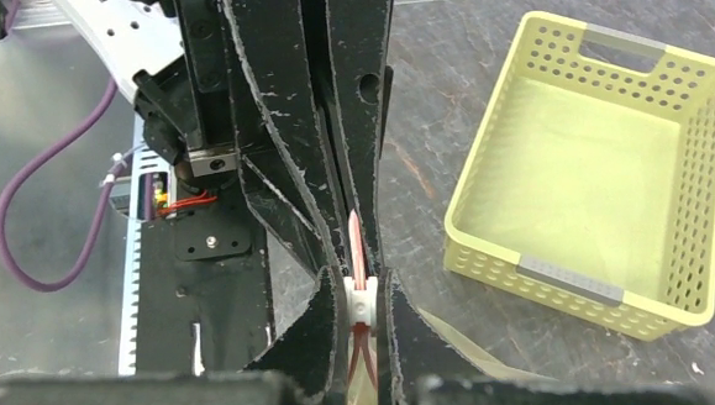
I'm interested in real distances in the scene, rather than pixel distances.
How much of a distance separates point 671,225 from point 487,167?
183mm

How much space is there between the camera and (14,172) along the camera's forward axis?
553 mm

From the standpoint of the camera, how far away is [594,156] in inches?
21.86

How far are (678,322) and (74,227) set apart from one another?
20.83 inches

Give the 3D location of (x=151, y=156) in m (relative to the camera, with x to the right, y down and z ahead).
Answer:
(-0.215, -0.048, 0.563)

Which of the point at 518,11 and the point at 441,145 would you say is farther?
the point at 518,11

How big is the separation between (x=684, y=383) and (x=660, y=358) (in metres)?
0.026

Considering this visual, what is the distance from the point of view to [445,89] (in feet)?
1.999

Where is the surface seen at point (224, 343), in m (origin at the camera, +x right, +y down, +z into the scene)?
(-0.114, 0.121, 0.456)

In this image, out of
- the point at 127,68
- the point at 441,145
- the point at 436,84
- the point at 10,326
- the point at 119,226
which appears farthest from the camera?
the point at 436,84

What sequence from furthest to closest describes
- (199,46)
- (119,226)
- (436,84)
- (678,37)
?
(678,37) → (436,84) → (119,226) → (199,46)

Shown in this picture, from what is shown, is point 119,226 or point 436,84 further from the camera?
point 436,84

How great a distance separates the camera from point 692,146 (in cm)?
52.6

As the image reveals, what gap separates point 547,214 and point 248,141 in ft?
1.304

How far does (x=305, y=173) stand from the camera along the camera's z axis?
0.164 m

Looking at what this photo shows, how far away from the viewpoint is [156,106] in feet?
1.349

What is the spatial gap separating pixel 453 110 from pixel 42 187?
435 mm

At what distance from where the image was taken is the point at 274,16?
15.0 cm

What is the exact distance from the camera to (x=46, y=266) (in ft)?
1.630

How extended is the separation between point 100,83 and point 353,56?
546mm

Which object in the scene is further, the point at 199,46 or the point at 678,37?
the point at 678,37

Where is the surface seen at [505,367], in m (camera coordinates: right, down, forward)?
(0.126, 0.140, 0.444)

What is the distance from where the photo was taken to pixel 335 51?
0.524ft
